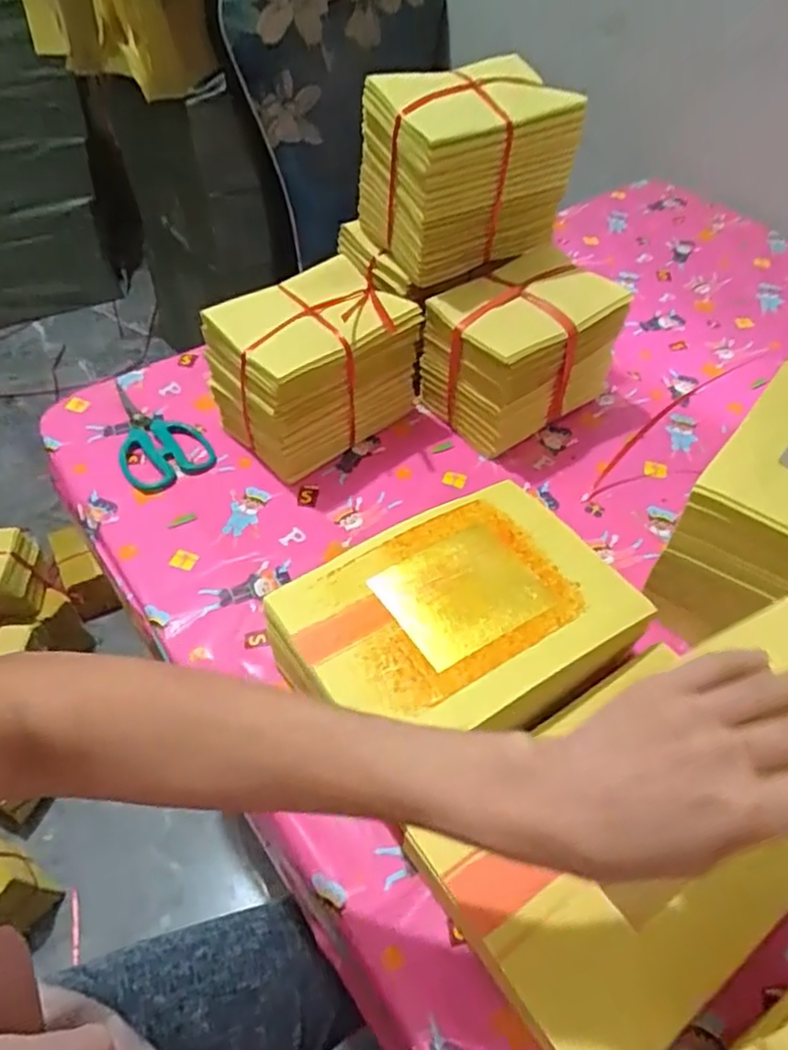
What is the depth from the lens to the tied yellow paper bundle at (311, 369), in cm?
66.0
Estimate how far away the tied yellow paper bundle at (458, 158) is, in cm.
64.7
